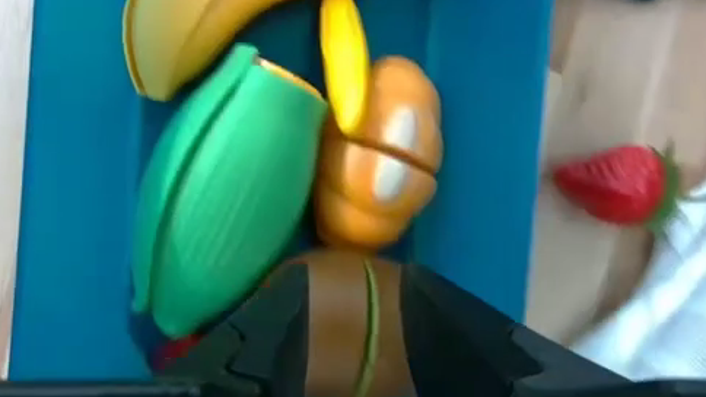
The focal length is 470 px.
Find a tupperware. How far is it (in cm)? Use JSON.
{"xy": [457, 8], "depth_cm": 17.2}
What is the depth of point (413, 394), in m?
0.143
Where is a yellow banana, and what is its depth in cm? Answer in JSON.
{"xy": [343, 44], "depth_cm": 15.8}
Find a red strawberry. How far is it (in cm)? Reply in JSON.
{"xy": [619, 184], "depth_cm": 17.3}
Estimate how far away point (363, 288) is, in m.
0.143
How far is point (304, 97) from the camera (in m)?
0.143
